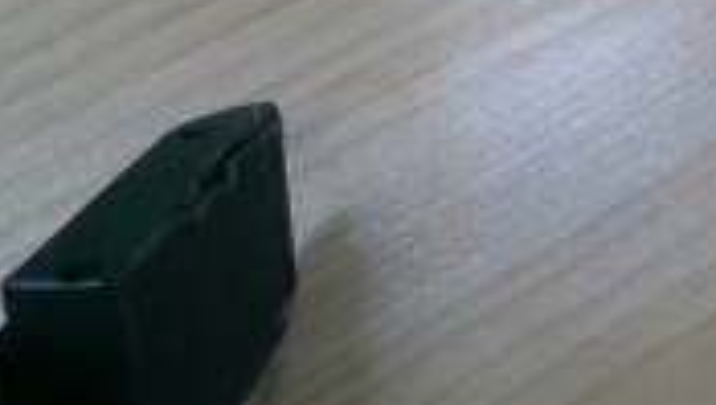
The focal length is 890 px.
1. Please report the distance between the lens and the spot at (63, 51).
I'd estimate 0.126 metres.
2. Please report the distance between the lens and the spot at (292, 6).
I'd estimate 0.123 metres.
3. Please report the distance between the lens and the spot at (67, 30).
I'd estimate 0.127 metres.
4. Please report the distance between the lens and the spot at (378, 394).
I'd estimate 0.101 metres.
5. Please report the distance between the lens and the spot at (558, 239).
I'd estimate 0.103 metres.
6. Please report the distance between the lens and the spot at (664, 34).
I'd estimate 0.111 metres.
